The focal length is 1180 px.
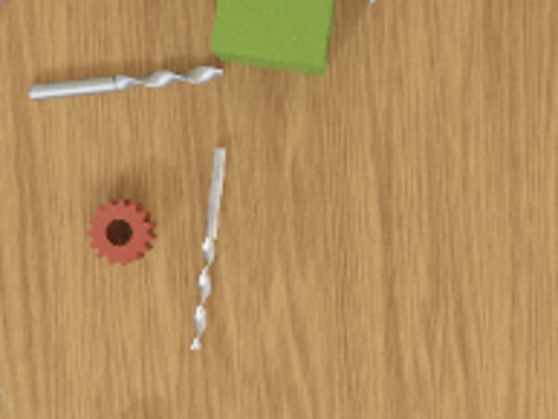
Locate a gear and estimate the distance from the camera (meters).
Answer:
[108, 238], 0.420 meters

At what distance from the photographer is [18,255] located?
1.425 ft

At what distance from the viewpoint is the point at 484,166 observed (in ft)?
1.387

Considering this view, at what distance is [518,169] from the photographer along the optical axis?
1.385 feet

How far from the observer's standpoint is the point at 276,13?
1.275 ft

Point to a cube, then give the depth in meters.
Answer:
[276,4], 0.388 meters

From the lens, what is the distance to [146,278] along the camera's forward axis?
432mm
